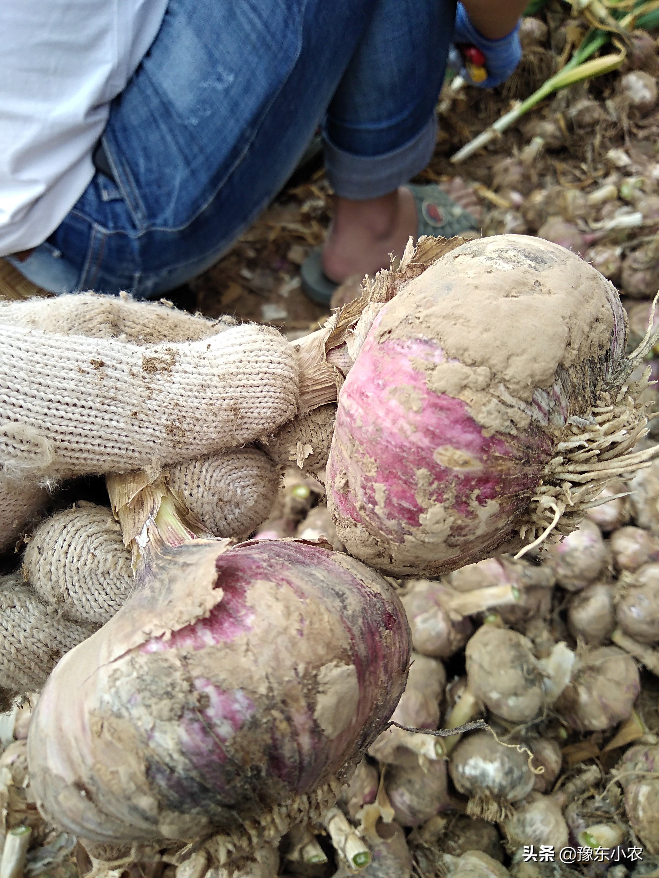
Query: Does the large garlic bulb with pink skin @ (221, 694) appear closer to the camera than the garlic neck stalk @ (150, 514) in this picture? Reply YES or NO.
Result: YES
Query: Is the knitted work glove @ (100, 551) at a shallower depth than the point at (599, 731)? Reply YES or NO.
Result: YES
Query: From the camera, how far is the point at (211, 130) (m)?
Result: About 0.207 m
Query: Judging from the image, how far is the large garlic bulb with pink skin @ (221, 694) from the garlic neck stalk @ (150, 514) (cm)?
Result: About 4.8 cm
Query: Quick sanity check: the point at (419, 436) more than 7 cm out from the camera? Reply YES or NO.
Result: YES
